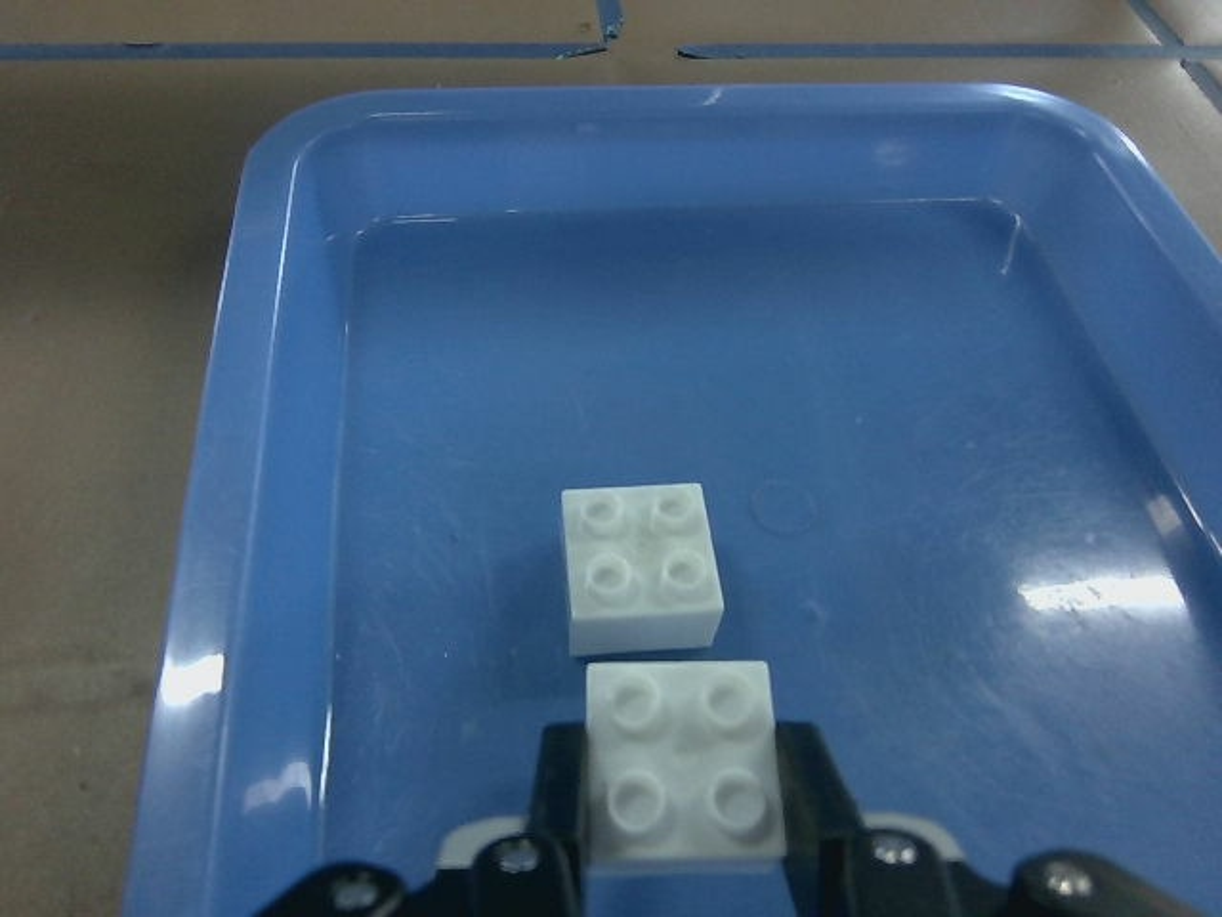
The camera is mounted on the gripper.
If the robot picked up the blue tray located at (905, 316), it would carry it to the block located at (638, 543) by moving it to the left in the frame.
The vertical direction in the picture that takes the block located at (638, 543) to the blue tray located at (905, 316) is up.
